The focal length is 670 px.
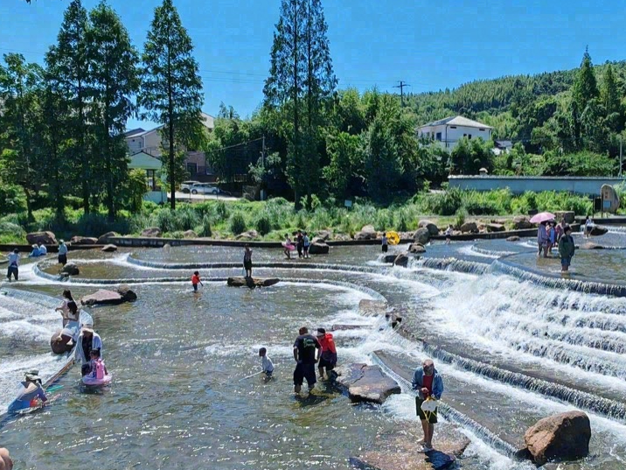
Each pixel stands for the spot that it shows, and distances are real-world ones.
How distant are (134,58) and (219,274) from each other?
2567 centimetres

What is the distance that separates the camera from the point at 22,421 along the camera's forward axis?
14183mm

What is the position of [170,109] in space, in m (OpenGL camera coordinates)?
(-10.17, 9.32, -52.16)

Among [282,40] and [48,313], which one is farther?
[282,40]

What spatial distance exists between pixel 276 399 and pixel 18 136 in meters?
39.8

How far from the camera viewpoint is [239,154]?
73.8 m

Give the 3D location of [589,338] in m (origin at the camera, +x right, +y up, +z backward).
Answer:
(7.18, -2.68, -16.33)

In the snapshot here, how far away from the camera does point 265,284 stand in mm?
27376

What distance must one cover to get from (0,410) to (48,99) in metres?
37.0

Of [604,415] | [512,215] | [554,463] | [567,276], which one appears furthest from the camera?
[512,215]

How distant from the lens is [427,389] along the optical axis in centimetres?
1165

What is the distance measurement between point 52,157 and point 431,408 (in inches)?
1666

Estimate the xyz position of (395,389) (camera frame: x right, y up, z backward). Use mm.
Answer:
(1881, -3396, -14604)

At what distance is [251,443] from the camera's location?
40.6 feet

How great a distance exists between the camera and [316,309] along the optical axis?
2303 centimetres

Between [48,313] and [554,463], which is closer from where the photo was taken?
[554,463]

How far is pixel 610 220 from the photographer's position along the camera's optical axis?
140 feet

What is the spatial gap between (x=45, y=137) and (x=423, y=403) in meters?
42.7

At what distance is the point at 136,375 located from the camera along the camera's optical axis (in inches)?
658

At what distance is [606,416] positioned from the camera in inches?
478

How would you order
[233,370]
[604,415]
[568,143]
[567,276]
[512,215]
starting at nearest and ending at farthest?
[604,415]
[233,370]
[567,276]
[512,215]
[568,143]

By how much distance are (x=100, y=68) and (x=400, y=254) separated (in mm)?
28306

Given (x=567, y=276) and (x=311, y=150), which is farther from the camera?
(x=311, y=150)
